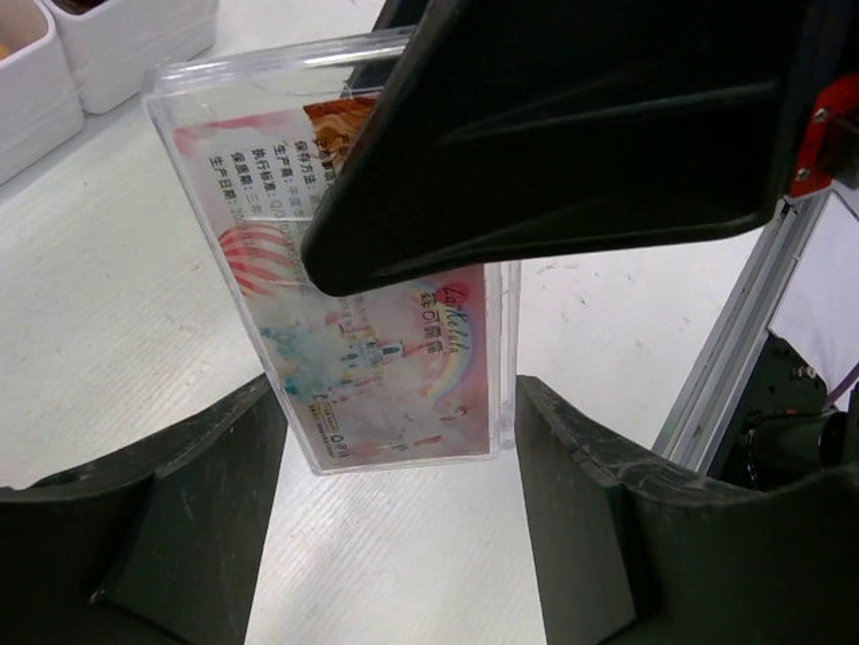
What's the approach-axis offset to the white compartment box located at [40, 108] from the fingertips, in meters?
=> About 0.141 m.
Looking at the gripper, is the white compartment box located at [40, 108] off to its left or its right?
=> Left.
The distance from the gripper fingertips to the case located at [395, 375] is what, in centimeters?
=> About 1.8 cm.
